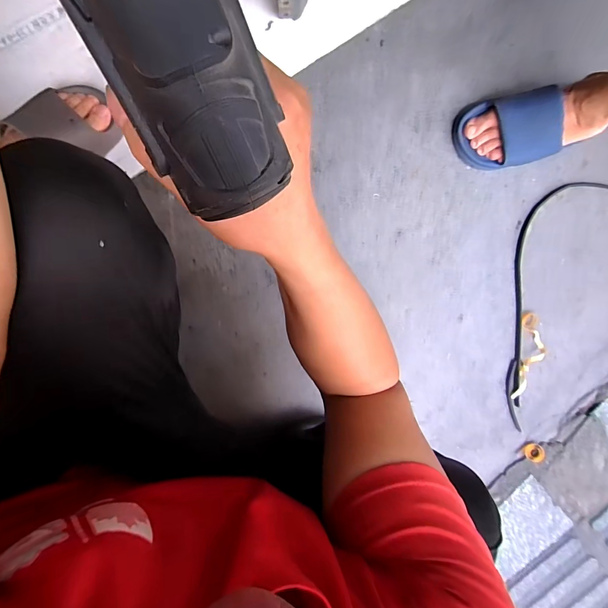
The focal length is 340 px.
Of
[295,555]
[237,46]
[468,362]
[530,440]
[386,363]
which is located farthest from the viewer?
[530,440]

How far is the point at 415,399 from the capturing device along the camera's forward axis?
2.482ft

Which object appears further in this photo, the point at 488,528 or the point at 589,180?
the point at 589,180

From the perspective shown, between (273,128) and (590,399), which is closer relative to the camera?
(273,128)

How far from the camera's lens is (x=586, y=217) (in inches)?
27.12

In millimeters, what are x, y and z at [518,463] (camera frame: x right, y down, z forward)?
(532, 396, 852)

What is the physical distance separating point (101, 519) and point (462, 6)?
2.749ft

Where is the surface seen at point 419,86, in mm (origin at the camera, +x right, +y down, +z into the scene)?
(204, -384, 608)

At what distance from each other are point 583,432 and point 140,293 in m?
1.09

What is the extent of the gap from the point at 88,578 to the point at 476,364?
767 mm

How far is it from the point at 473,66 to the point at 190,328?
2.282 feet

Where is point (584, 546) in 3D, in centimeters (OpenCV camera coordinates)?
(74.2, 64.1, 91.1)

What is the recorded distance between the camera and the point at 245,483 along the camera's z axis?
0.30m

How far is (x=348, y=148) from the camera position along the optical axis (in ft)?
2.04

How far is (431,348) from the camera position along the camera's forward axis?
0.74 meters

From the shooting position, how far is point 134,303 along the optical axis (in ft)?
0.94

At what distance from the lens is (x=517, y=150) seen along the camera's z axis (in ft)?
1.96

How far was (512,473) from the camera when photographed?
2.793 feet

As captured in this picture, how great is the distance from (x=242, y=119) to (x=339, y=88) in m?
0.58

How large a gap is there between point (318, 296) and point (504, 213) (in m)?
0.60

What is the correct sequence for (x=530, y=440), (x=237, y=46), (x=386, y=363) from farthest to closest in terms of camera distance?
(x=530, y=440), (x=386, y=363), (x=237, y=46)

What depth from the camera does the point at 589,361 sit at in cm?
82.7

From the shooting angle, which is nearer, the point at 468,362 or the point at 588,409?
the point at 468,362
